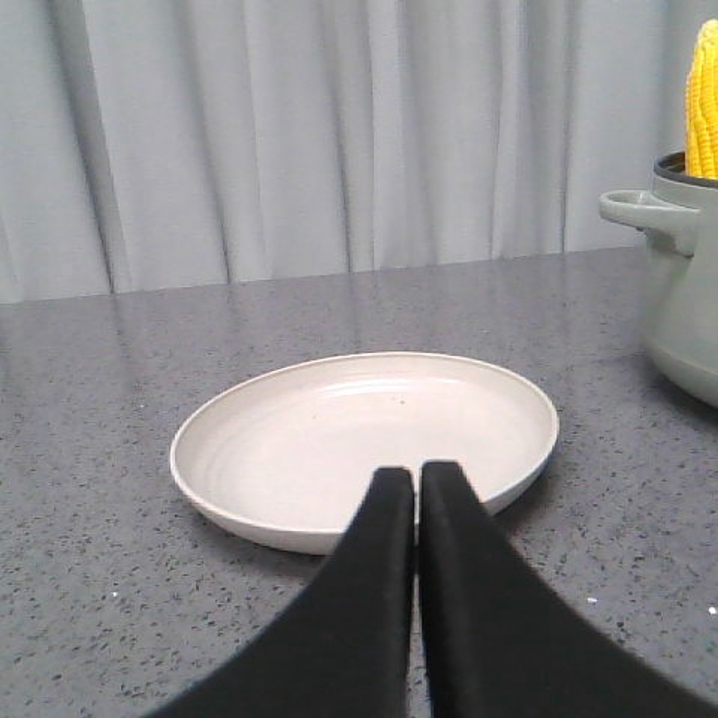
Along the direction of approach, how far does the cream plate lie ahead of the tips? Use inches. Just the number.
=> 9.5
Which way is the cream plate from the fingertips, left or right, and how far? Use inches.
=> 2.7 left
